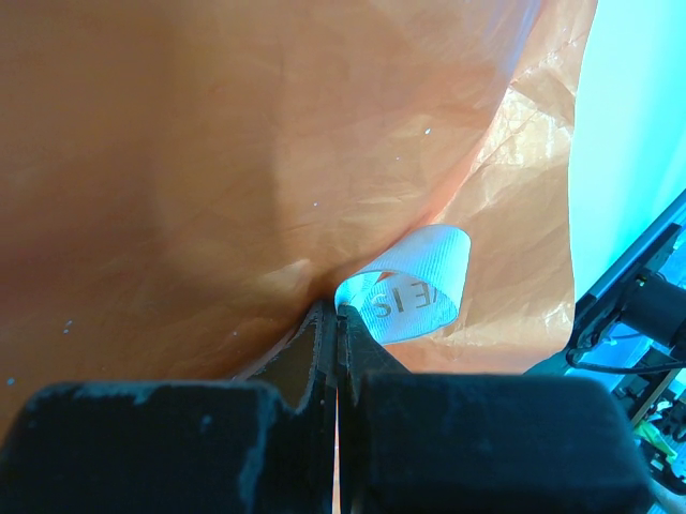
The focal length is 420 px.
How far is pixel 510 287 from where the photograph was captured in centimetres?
19.9

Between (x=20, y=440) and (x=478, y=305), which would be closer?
(x=20, y=440)

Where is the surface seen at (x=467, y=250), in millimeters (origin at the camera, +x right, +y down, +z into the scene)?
(46, -3, 156)

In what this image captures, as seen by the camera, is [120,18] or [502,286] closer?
[120,18]

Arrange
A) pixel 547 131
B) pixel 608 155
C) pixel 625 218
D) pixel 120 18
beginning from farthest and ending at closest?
pixel 625 218 > pixel 608 155 > pixel 547 131 > pixel 120 18

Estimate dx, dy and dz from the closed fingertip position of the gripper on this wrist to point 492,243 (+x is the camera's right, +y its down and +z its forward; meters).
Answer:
(0.070, -0.025, 0.038)

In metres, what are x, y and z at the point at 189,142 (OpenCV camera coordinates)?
(-0.036, -0.027, 0.097)

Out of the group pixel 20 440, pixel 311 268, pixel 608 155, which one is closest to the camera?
pixel 20 440

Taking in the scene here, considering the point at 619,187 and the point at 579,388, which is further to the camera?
the point at 619,187

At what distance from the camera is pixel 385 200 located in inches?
5.50

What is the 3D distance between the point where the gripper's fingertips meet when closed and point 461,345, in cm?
7.6

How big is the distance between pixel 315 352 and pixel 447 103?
3.68 inches

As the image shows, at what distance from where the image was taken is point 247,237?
0.12 m

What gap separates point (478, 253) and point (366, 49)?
10.7 centimetres

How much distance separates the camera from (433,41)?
0.402 ft

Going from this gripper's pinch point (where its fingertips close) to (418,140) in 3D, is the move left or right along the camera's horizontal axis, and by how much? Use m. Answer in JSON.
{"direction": "right", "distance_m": 0.028}

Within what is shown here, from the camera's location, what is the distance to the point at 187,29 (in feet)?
0.28

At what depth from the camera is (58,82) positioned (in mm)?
78

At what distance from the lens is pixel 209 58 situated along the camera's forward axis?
91 millimetres

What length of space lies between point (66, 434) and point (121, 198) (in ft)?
0.24

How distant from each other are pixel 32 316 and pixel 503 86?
6.44 inches

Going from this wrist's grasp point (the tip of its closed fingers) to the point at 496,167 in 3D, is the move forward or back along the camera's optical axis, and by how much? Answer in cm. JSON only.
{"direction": "forward", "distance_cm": 2.4}

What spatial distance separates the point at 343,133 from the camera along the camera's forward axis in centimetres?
12.0

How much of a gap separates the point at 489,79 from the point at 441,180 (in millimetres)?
38

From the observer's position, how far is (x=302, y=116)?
11.0 cm

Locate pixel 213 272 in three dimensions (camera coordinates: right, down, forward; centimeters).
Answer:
(-3.6, 0.4, 11.5)

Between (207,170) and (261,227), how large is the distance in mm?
22
